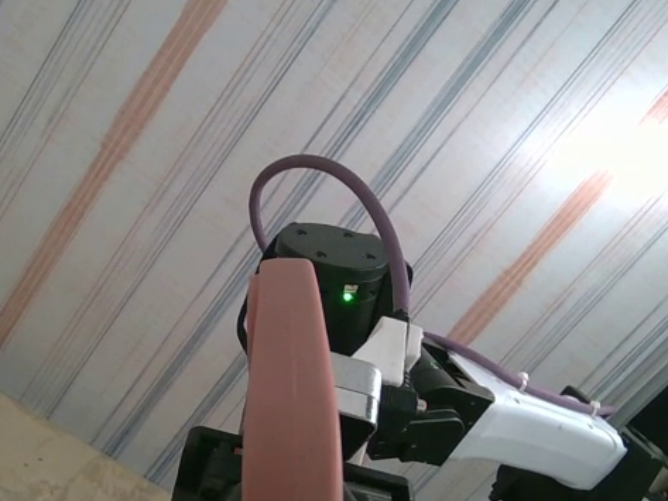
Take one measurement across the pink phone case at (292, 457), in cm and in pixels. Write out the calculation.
Actual span: about 1.2 cm
Endpoints: (242, 457), (341, 457)
Apparent span = 341 - 242 = 99 px
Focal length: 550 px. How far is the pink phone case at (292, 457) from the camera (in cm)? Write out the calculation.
Distance = focal length * actual span / apparent span = 550 * 1.2 / 99 = 6.7 cm
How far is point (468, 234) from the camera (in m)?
0.734
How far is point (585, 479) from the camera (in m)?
0.431
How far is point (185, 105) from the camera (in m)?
0.678
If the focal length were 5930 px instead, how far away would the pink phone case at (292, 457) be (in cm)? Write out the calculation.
Distance = focal length * actual span / apparent span = 5930 * 1.2 / 99 = 71.9 cm
